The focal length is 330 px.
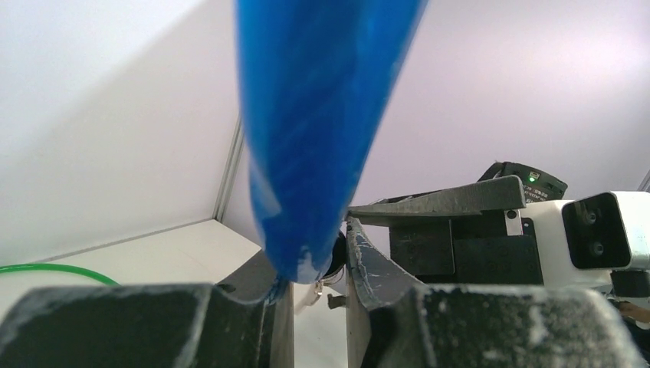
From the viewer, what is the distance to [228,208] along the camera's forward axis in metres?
1.150

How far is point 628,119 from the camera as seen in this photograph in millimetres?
698

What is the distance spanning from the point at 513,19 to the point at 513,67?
0.108m

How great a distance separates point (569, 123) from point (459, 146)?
23.7 centimetres

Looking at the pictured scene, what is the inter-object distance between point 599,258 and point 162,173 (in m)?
0.928

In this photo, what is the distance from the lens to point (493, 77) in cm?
78.9

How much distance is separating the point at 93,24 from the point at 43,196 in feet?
1.158

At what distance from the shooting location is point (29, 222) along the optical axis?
0.649m

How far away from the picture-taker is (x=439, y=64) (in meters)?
0.833

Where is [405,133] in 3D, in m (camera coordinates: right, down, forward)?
(0.211, -0.140, 0.884)

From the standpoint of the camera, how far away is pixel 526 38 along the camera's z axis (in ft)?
2.473

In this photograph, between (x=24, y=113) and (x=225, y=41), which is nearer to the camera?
(x=24, y=113)

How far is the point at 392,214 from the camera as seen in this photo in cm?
20.6

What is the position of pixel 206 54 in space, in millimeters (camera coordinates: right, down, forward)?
(-317, -345, 864)

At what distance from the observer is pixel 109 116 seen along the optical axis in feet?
2.316

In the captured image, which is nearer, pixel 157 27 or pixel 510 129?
pixel 157 27

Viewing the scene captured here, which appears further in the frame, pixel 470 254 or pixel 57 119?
pixel 57 119
